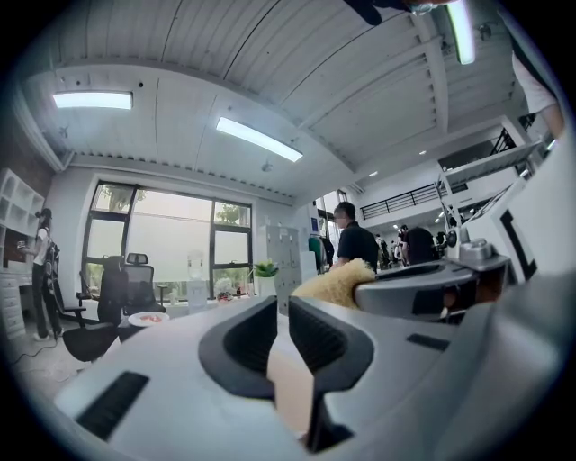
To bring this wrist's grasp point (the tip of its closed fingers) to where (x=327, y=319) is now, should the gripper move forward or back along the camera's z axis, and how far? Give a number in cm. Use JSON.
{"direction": "back", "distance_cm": 3.1}

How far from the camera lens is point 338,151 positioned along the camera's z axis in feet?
7.065

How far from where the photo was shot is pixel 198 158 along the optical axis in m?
2.006

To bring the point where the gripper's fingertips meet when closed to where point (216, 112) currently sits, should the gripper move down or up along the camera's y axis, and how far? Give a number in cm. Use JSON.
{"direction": "up", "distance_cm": 153.8}

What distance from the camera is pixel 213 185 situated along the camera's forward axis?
2558 mm

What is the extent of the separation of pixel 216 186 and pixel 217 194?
21.3 centimetres

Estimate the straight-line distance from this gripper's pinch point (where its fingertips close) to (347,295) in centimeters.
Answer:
5.7

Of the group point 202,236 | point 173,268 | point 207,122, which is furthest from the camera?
point 202,236

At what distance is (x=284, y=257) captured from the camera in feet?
9.151

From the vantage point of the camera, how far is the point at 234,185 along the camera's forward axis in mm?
2813

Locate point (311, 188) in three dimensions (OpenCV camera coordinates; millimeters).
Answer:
(705, -1093, 3439)

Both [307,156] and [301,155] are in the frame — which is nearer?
[301,155]

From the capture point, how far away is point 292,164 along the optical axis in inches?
98.35

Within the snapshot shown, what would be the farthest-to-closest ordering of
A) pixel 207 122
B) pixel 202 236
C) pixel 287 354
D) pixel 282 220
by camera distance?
pixel 282 220 > pixel 202 236 > pixel 207 122 > pixel 287 354

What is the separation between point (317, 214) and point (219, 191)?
3258 millimetres

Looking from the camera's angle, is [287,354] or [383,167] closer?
[287,354]

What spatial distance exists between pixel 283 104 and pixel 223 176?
1908 mm

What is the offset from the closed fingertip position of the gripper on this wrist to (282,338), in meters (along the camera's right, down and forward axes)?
(-0.020, 0.381, 0.340)

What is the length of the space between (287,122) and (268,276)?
170.8 cm

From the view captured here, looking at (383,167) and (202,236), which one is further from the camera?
(202,236)

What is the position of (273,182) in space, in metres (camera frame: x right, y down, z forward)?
(-0.283, -1.125, 3.073)

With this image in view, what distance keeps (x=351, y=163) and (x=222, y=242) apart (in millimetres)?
3242

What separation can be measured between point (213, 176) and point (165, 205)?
1.170m

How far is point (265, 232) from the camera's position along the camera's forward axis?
266.5 cm

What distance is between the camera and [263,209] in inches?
132.15

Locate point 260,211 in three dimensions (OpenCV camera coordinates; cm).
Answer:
(-61.1, -46.7, 329.8)

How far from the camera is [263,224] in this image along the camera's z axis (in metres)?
3.248
